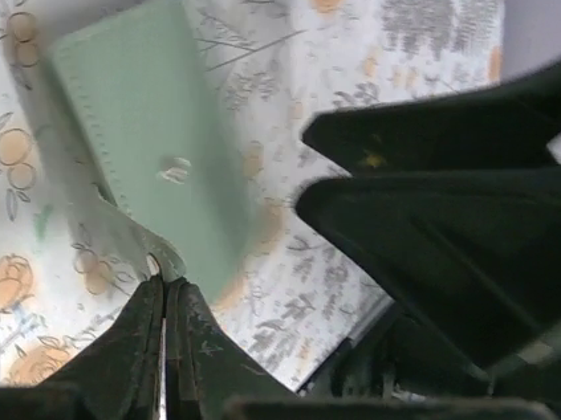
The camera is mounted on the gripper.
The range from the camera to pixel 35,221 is 18 centimetres.
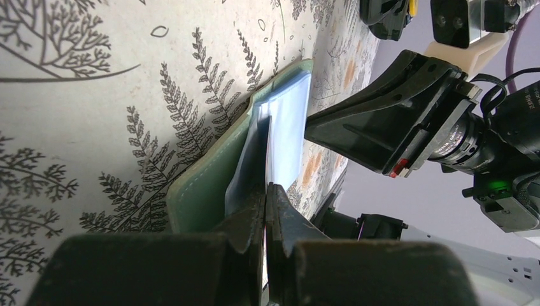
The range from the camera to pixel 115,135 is 8 centimetres.
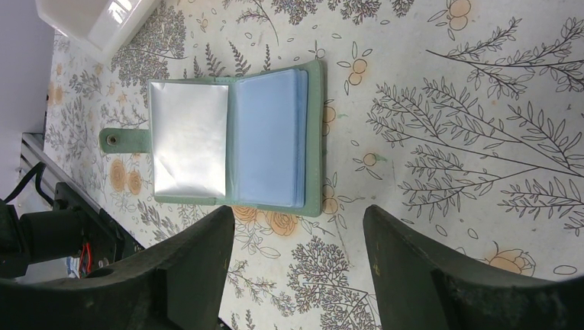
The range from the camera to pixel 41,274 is 56 centimetres.
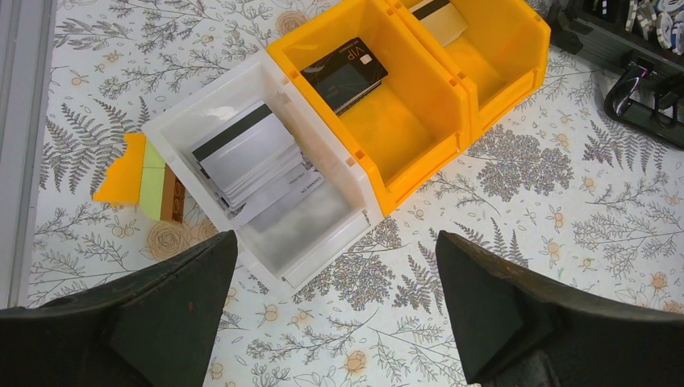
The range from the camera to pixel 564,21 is 39 centimetres.
